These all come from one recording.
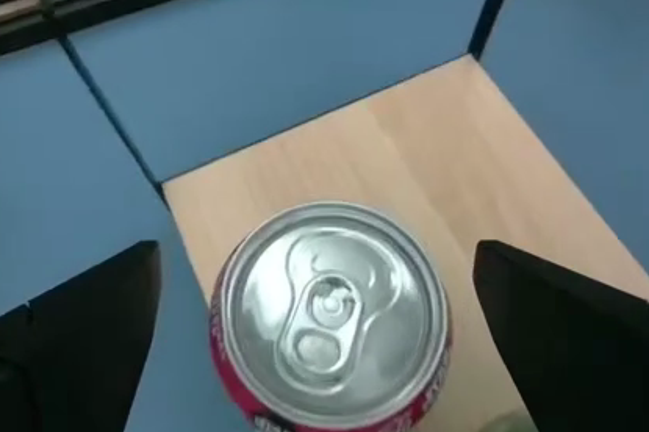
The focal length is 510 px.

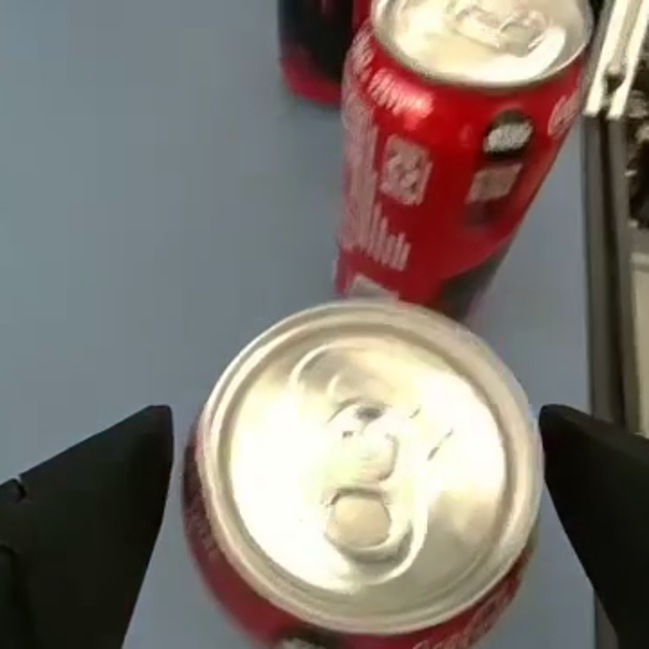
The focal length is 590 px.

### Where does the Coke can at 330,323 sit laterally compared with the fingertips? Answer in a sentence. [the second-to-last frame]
That's 0.4 cm to the right.

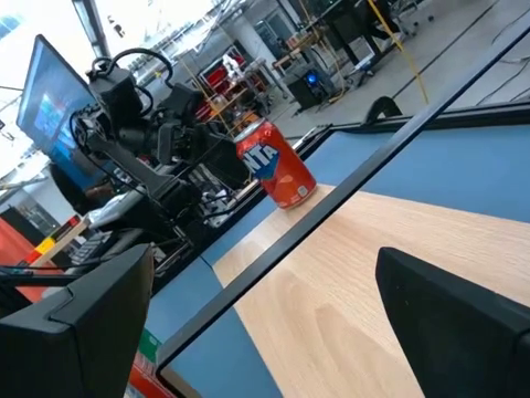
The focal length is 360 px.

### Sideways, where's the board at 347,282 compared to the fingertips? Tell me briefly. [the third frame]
7.2 cm to the right, roughly.

